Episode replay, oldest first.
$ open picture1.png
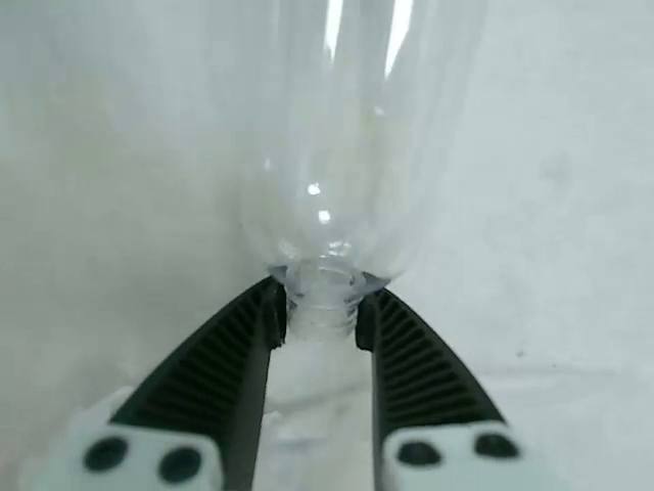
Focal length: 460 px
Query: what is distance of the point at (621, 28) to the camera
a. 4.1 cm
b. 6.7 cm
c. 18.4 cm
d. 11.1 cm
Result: d
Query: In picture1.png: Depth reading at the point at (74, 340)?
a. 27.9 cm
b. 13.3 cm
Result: b
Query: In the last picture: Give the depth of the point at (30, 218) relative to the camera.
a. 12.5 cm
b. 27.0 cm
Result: a
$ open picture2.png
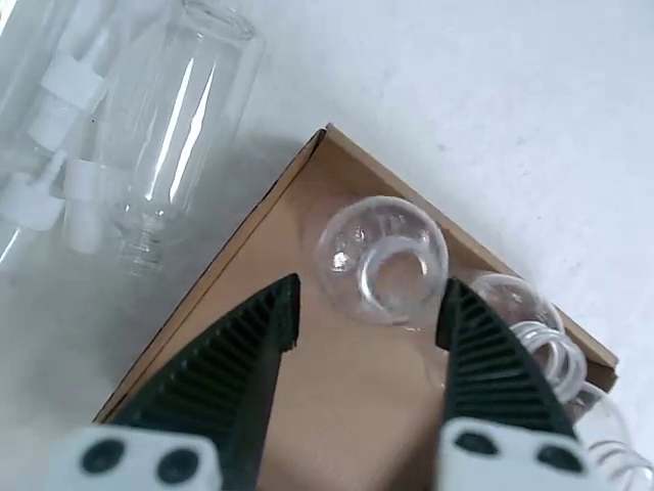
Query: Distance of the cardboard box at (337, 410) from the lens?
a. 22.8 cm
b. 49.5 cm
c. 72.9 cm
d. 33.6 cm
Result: a
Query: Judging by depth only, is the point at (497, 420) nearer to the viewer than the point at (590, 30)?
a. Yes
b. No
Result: a
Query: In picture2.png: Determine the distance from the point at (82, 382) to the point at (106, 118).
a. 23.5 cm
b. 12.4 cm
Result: b
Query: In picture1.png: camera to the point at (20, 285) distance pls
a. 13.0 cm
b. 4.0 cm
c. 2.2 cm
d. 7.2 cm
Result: a
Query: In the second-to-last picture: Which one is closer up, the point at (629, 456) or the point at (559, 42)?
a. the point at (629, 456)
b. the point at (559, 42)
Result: b
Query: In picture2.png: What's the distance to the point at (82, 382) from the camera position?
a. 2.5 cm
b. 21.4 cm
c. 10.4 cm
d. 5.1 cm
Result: b
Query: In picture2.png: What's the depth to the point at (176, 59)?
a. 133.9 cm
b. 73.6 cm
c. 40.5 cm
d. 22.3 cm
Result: d
